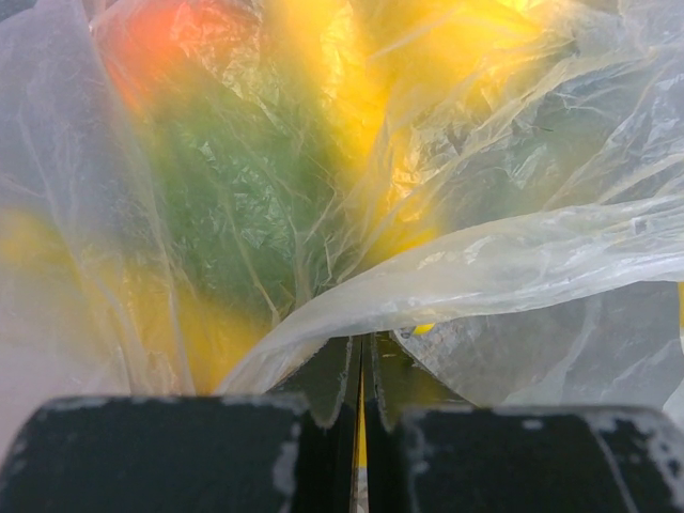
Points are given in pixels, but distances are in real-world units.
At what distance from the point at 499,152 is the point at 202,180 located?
0.138 m

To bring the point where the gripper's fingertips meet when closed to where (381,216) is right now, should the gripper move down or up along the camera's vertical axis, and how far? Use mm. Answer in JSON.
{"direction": "up", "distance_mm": 37}

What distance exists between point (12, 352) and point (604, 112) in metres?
0.297

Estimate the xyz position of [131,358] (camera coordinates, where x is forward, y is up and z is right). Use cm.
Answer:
(20.8, -4.5, -9.2)

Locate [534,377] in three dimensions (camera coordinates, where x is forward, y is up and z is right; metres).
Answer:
(0.207, -0.056, 0.089)

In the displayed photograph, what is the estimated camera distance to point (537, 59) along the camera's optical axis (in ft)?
0.696

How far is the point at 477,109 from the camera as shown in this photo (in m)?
0.211

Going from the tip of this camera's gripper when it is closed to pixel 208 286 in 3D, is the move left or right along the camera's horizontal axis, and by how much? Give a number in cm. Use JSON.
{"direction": "left", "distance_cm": 6.7}

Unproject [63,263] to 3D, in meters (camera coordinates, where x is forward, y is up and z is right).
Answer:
(0.215, -0.003, -0.125)

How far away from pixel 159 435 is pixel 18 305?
226mm

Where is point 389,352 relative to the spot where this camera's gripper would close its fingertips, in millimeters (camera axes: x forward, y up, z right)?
(-47, -2, 4)

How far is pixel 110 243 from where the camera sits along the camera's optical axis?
0.213m

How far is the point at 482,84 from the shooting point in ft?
0.685

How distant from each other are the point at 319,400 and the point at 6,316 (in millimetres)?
202

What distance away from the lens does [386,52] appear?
0.208m

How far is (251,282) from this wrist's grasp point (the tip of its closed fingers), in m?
0.080

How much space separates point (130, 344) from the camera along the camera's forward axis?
0.210 m

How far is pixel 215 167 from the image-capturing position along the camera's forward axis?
0.213 metres

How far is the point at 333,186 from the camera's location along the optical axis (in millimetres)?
215

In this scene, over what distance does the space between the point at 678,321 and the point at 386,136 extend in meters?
0.178

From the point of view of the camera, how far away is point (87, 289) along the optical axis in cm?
21.4

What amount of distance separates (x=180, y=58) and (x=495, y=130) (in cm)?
14.7
